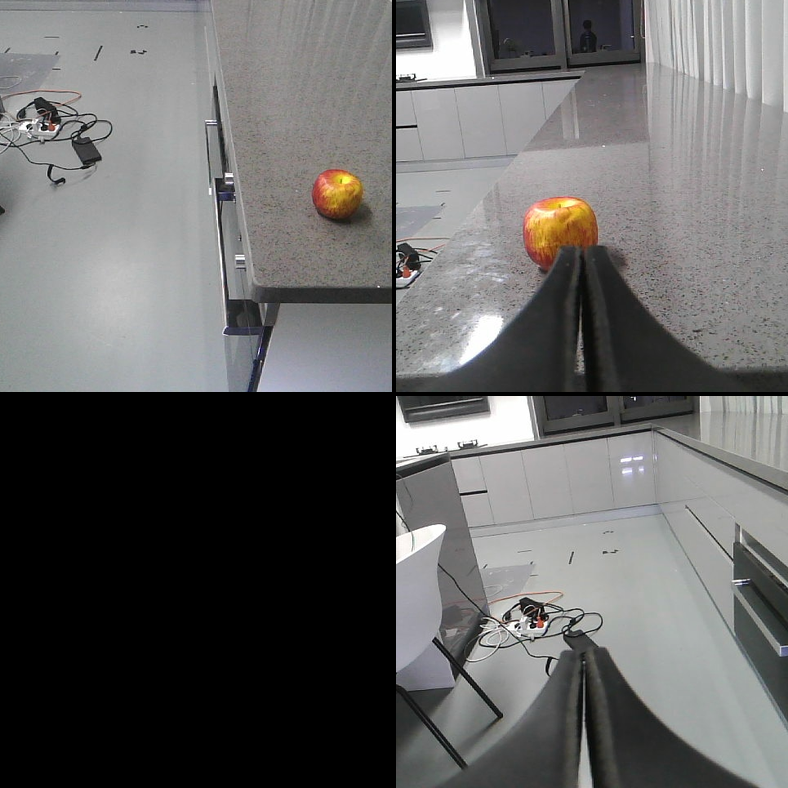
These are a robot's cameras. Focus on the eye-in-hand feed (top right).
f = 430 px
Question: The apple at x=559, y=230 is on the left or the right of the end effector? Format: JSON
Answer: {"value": "left"}

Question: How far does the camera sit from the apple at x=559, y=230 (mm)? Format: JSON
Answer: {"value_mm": 383}

